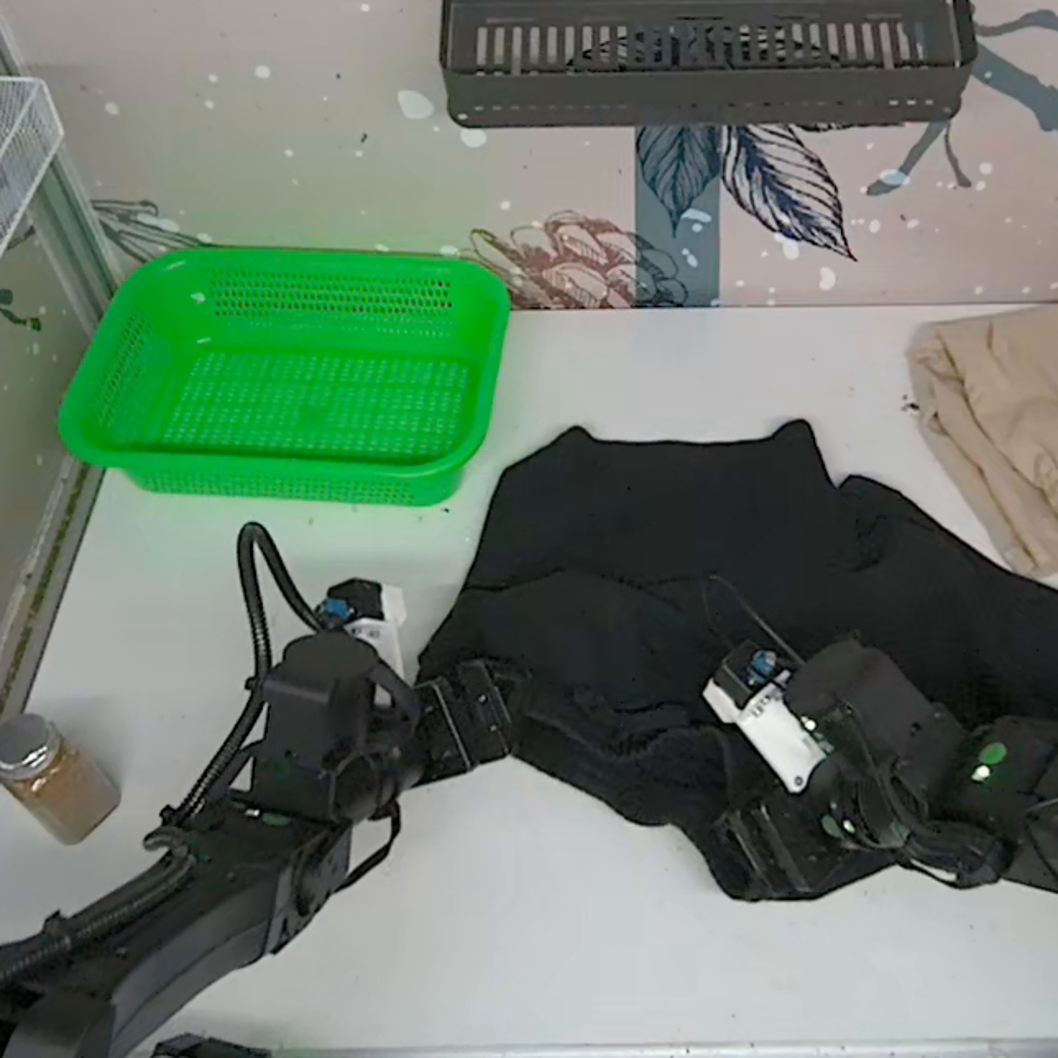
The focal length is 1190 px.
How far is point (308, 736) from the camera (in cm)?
68.3
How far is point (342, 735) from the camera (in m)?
0.704
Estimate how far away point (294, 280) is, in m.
1.171
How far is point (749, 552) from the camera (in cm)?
103.9
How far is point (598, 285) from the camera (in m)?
1.242
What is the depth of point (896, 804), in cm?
64.4
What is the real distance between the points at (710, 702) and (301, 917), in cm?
28.8
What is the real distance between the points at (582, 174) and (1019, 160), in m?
0.415
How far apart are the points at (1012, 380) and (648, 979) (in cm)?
63.9
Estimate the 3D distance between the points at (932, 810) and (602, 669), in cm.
34.8
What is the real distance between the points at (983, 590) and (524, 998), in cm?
48.0
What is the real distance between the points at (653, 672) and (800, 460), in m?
0.265
